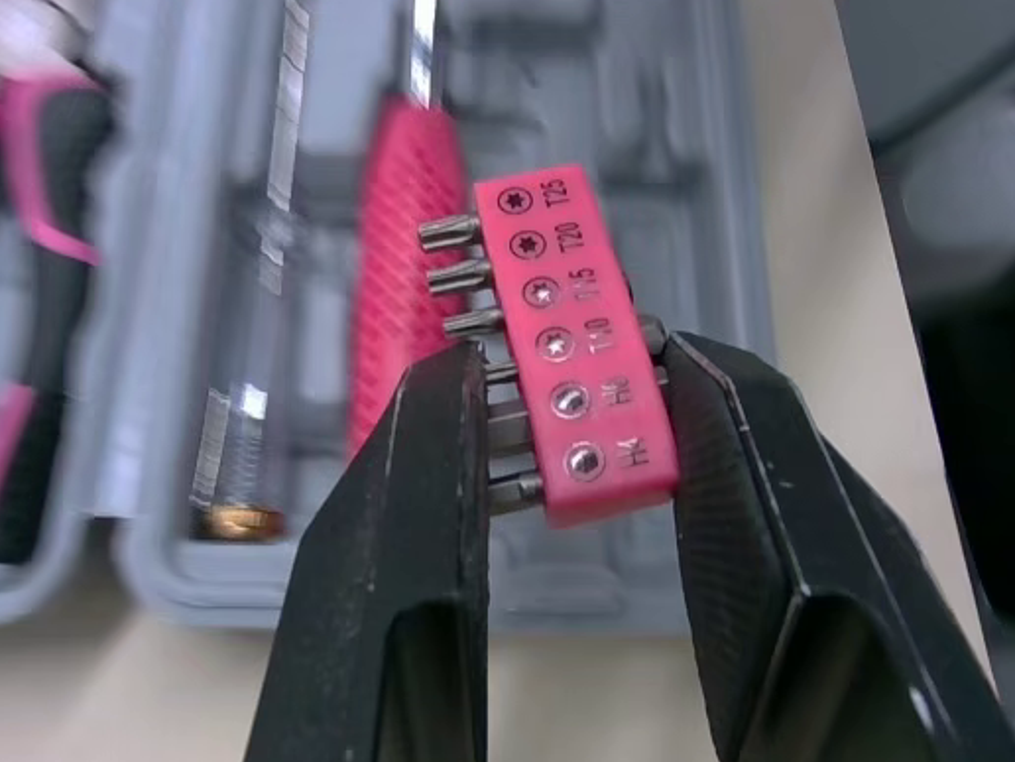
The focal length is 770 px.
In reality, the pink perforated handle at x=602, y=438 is 16 mm wide.
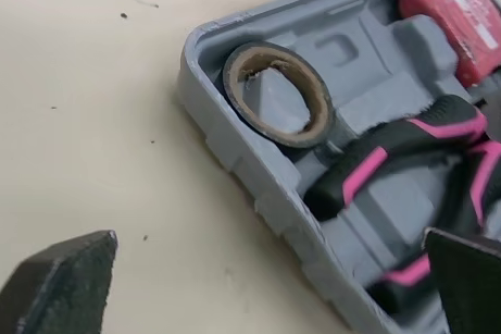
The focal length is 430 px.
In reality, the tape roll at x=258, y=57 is 44 mm wide.
